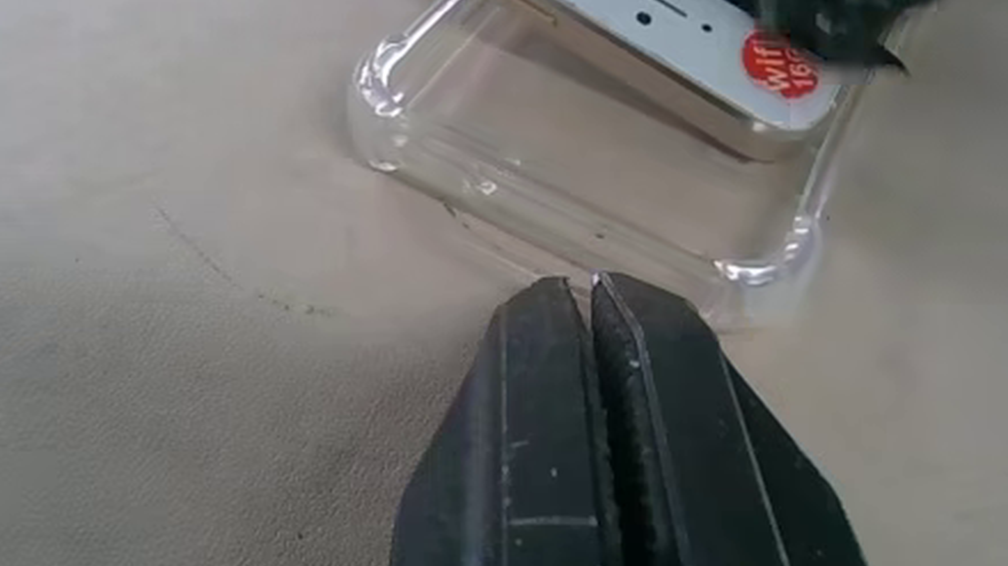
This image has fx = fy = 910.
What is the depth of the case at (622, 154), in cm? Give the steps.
Actual span ≈ 6.3 cm
Endpoints: (354, 78), (823, 211)
Span in the image = √((823 - 354)² + (211 - 78)²) = 487 px
Depth = focal length × actual span / span in the image = 910 × 6.3 / 487 = 11.8 cm
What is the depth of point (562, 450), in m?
0.064
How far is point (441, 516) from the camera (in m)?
0.063
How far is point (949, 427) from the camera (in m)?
0.101
